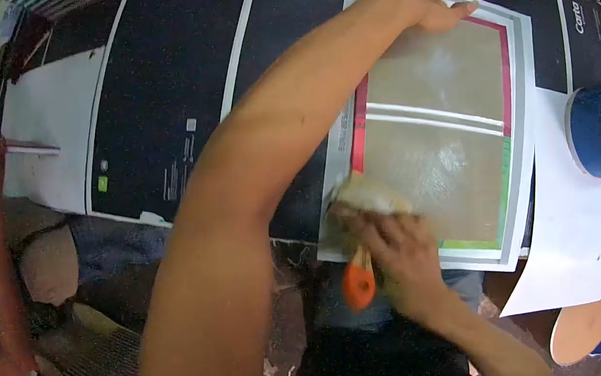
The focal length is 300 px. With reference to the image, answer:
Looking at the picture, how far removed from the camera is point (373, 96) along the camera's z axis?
14.89 inches

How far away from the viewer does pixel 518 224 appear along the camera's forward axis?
370 millimetres

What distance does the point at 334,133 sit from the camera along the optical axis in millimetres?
401

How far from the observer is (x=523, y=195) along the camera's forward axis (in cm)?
36.7

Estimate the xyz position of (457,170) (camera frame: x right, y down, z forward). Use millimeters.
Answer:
(212, -27, 365)

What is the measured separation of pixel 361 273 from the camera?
0.238 meters

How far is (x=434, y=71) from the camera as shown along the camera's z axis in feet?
1.188

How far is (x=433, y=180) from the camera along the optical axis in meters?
0.370

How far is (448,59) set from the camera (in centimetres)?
35.9

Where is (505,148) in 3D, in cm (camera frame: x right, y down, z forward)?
(29.4, -6.3, 35.4)

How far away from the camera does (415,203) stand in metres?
0.374

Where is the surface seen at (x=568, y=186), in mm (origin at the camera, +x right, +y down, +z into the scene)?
(452, -14, 353)
